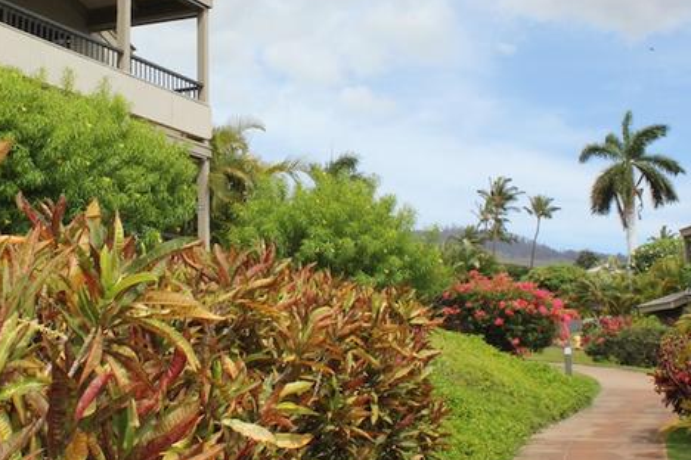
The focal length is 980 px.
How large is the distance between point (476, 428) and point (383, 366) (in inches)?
264

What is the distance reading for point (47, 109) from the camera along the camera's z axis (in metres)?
13.8

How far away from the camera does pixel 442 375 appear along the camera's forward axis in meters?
14.1

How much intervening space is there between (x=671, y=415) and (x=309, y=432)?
43.6ft

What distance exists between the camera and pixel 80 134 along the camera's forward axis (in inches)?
557

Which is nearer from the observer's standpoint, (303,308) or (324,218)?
(303,308)

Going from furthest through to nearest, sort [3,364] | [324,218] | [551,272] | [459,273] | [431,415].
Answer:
[551,272], [459,273], [324,218], [431,415], [3,364]

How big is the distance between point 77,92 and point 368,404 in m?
12.2

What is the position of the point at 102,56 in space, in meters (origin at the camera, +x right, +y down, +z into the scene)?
(-5.64, -4.02, 22.17)

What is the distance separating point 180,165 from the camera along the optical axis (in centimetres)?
1665

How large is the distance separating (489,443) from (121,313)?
968 centimetres

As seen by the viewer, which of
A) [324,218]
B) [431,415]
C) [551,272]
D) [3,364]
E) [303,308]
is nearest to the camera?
[3,364]

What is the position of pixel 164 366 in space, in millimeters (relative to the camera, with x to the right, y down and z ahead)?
(-501, 376, 2716)

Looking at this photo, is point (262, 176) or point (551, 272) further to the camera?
point (551, 272)

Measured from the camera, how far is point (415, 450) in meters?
6.23

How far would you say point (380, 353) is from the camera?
5729mm

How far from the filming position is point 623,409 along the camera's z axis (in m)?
18.1

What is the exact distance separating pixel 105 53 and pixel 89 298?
21026 mm

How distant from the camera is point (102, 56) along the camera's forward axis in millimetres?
22170

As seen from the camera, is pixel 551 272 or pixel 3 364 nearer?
pixel 3 364

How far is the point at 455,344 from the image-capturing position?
18821 mm

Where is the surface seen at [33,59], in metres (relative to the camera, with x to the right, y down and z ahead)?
(-5.54, -3.01, 16.75)

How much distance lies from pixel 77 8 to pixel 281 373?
2122cm
